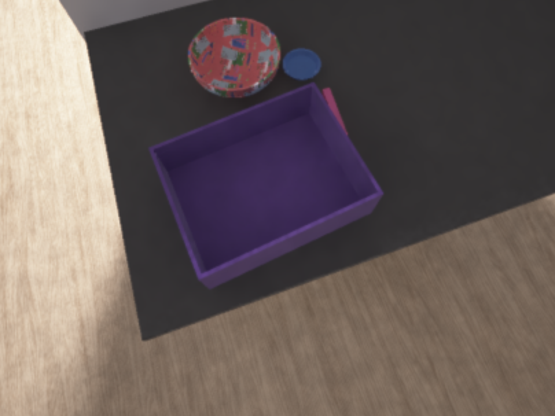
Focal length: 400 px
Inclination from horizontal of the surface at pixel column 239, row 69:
0°
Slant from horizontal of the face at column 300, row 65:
0°
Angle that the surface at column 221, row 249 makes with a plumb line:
90°
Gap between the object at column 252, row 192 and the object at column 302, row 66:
7.8 centimetres
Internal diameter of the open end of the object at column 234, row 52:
19.4 centimetres
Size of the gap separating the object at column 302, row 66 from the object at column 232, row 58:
2.2 centimetres
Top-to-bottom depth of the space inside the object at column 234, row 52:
6.9 centimetres
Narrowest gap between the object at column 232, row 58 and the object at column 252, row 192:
6.8 centimetres
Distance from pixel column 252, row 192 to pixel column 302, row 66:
33.9 centimetres
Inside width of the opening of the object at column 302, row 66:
8.1 centimetres
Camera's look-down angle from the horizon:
71°
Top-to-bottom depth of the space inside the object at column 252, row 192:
10.0 centimetres
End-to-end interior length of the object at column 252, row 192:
33.2 centimetres
